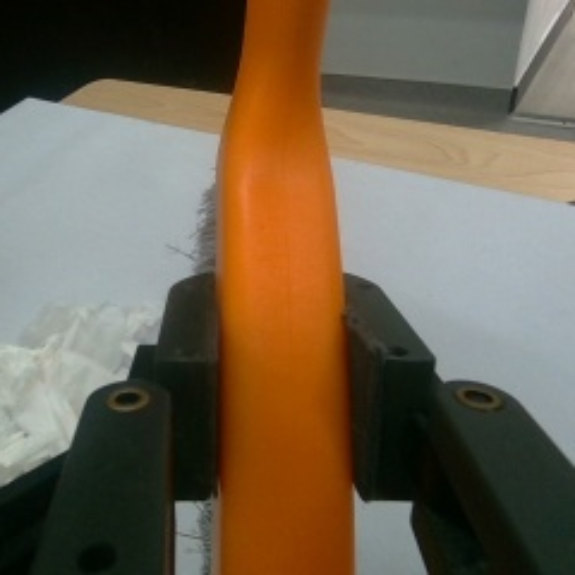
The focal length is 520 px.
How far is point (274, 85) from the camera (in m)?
0.101
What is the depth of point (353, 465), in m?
0.084
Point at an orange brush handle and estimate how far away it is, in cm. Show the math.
Position in the image: (286, 444)
Edges: (219, 287), (341, 287)
Apparent size = 341 - 219 = 122 px
True size: about 2.1 cm
Distance = focal length * true size / apparent size = 520 * 2.1 / 122 = 9.0 cm
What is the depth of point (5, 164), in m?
0.466
